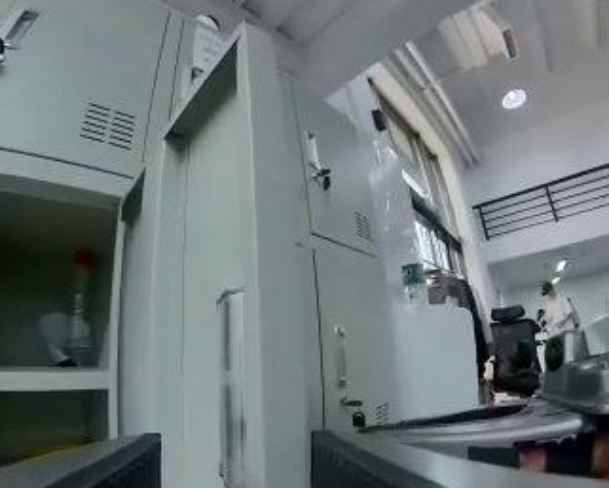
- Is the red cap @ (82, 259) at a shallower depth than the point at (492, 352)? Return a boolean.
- true
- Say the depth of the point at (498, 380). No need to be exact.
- 8 feet
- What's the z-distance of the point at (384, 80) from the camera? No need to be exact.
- 14 feet
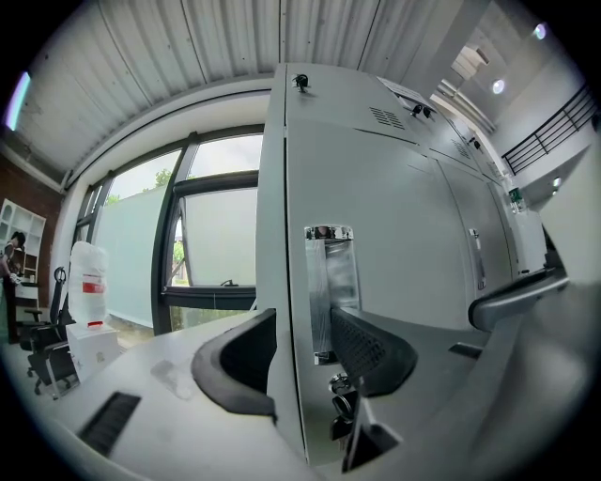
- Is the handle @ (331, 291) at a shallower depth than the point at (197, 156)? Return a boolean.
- true
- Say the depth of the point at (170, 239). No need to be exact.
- 3 feet
